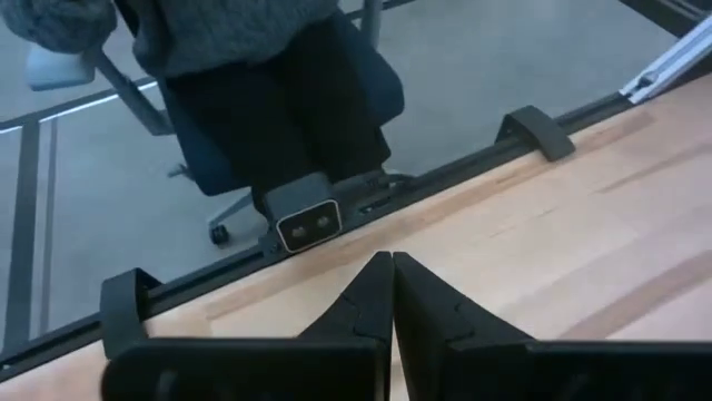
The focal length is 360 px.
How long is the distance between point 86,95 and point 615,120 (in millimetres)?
2101

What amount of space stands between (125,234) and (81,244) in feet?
0.504

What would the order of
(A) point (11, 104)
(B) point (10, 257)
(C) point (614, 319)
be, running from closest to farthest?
1. (C) point (614, 319)
2. (B) point (10, 257)
3. (A) point (11, 104)

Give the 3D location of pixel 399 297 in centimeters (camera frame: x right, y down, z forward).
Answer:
(1.0, 2.2, 8.5)

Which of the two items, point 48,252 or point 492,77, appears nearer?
point 48,252

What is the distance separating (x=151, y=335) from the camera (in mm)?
248

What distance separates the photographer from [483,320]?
0.065 m

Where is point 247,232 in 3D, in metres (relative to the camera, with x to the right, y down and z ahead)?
(-0.377, 0.099, 1.234)

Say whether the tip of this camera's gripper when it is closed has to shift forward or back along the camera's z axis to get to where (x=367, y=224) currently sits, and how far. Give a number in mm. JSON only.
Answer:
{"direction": "forward", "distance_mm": 174}

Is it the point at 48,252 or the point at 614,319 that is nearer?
the point at 614,319

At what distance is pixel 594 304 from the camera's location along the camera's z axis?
0.791 ft

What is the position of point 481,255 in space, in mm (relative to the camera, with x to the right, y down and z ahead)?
(91, 38, 264)

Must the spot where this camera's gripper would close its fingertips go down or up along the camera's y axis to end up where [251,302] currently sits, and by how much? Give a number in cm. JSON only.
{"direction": "down", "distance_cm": 5.2}

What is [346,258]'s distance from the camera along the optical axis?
26.9 cm

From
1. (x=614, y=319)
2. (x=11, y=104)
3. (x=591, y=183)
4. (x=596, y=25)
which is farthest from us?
(x=11, y=104)

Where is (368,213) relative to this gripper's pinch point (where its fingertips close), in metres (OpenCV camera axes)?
(-0.001, -0.011, 0.178)

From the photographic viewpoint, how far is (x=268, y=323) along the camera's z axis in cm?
24.8

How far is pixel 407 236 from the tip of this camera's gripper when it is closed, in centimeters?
16.9

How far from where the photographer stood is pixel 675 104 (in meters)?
0.328

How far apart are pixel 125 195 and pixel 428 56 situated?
141.2 centimetres

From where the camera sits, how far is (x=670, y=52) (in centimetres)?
31.5

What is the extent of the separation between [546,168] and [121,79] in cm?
81.0

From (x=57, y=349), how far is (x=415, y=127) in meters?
1.329

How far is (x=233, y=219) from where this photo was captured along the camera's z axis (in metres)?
1.264

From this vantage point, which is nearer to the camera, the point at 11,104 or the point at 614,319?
the point at 614,319

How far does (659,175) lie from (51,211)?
5.780 feet

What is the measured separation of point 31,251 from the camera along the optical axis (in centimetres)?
125.9
